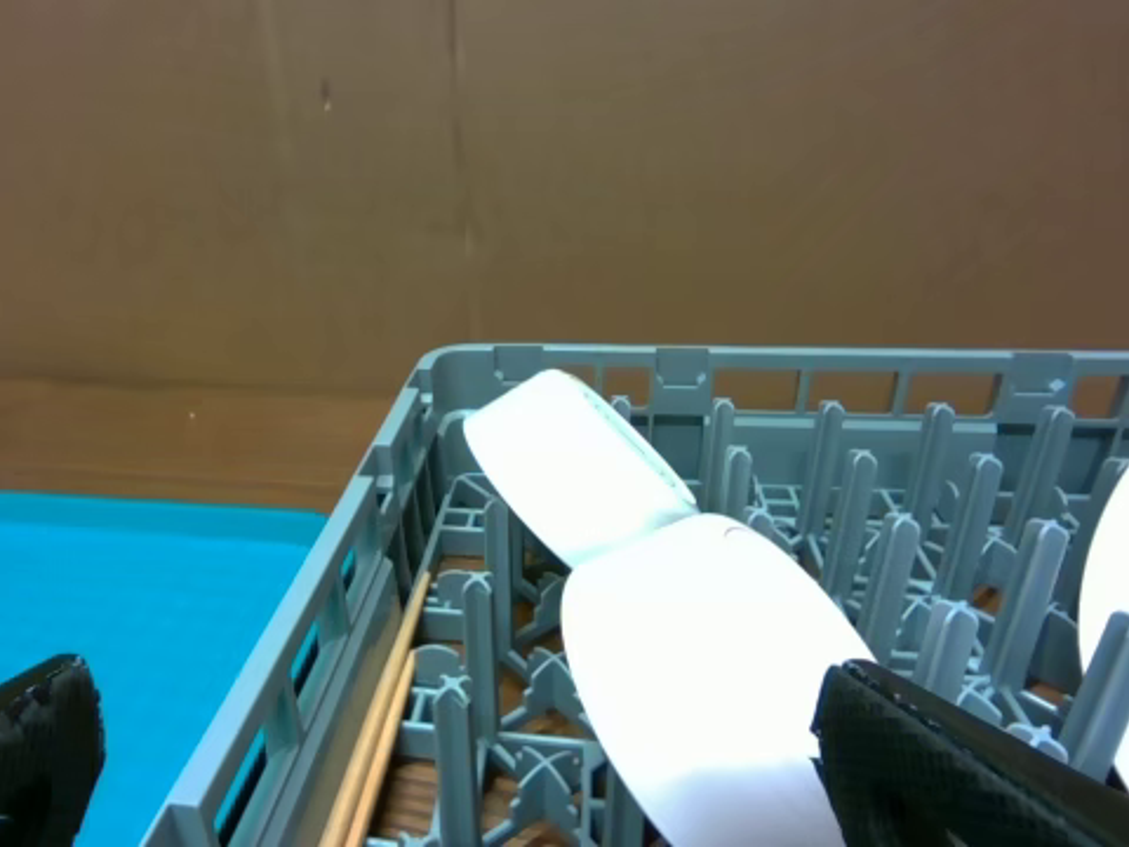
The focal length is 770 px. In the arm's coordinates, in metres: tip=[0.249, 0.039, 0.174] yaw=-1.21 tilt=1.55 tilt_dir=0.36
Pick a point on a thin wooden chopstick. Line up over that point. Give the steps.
Thin wooden chopstick: pixel (342, 810)
Going straight down, the gripper lands: below the image
Error right in the image ~ -0.049 m
Error up in the image ~ 0.110 m
Image right, in the arm's axes = (cos(yaw), sin(yaw)) = (cos(-1.21), sin(-1.21)) = (0.353, -0.936)
Image up, in the arm's axes = (-sin(yaw), cos(yaw)) = (0.936, 0.353)
Move = error right * image right + error up * image up = -0.049 * (0.353, -0.936) + 0.110 * (0.936, 0.353) = (0.086, 0.085) m
New position = tip + move = (0.249, 0.039) + (0.086, 0.085) = (0.335, 0.124) m
Length of the move = sqrt(0.086**2 + 0.085**2) = 0.121 m
Lined up before the move (within 0.02 m)? 0.121 >= 0.02, so no
